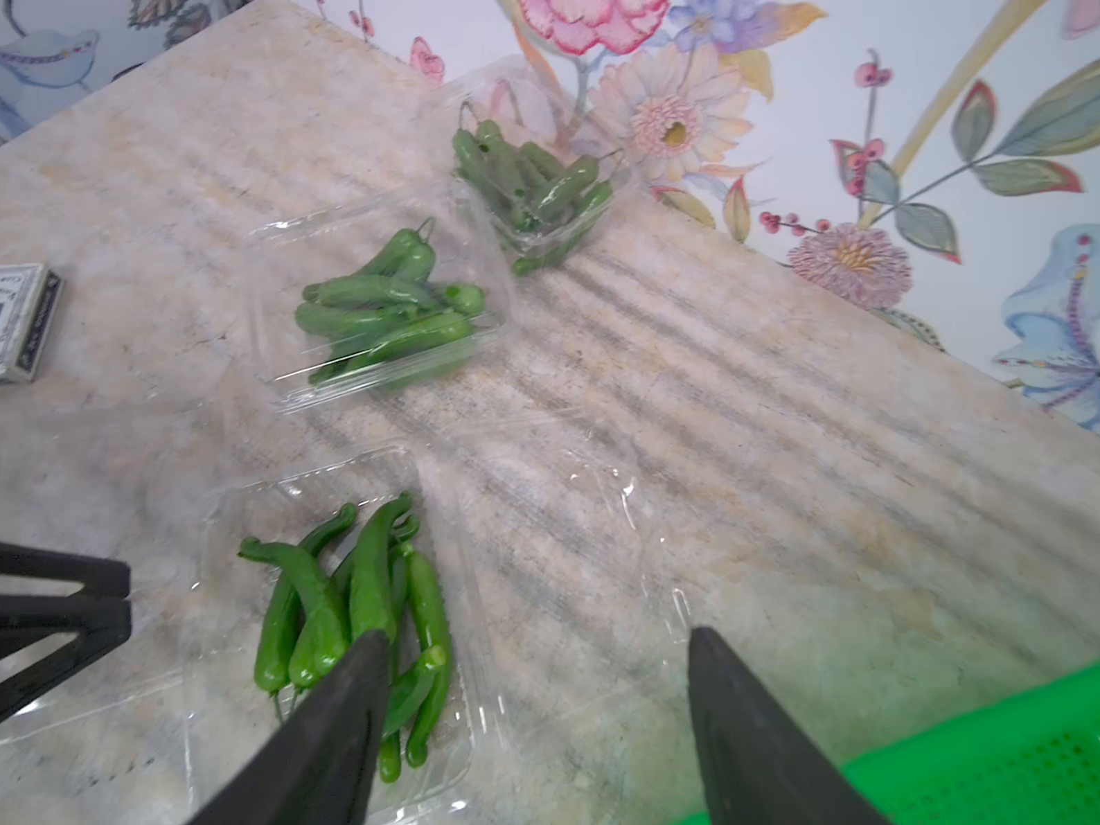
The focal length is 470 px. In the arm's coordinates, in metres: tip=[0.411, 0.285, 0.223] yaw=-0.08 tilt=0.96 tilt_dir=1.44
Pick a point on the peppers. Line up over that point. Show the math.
Peppers: pixel (349, 618)
Going straight down, the gripper lands at: (511, 665)
Offset right in the image ≈ -0.086 m
Offset up in the image ≈ 0.019 m
Image right, in the arm's axes = (cos(yaw), sin(yaw)) = (cos(-0.08), sin(-0.08)) = (0.997, -0.080)
Image up, in the arm's axes = (-sin(yaw), cos(yaw)) = (0.080, 0.997)
Move = offset right · image right + offset up · image up = -0.086 · (0.997, -0.080) + 0.019 · (0.080, 0.997) = (-0.084, 0.026) m
Goal = tip + move = (0.411, 0.285) + (-0.084, 0.026) = (0.327, 0.311) m
Distance to move = √((-0.084)² + 0.026²) = 0.088 m
Lined up before moving (within 0.02 m)? 0.088 ≥ 0.02, so no
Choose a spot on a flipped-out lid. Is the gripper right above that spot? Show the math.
Flipped-out lid: pixel (571, 517)
Going straight down, the gripper lands at: (511, 665)
Offset right in the image ≈ 0.038 m
Offset up in the image ≈ 0.084 m
Image right, in the arm's axes = (cos(yaw), sin(yaw)) = (cos(-0.08), sin(-0.08)) = (0.997, -0.080)
Image up, in the arm's axes = (-sin(yaw), cos(yaw)) = (0.080, 0.997)
Move = offset right · image right + offset up · image up = 0.038 · (0.997, -0.080) + 0.084 · (0.080, 0.997) = (0.045, 0.081) m
Goal = tip + move = (0.411, 0.285) + (0.045, 0.081) = (0.456, 0.366) m
Distance to move = √(0.045² + 0.081²) = 0.093 m
Lined up (within 0.02 m)? 0.093 ≥ 0.02, so no
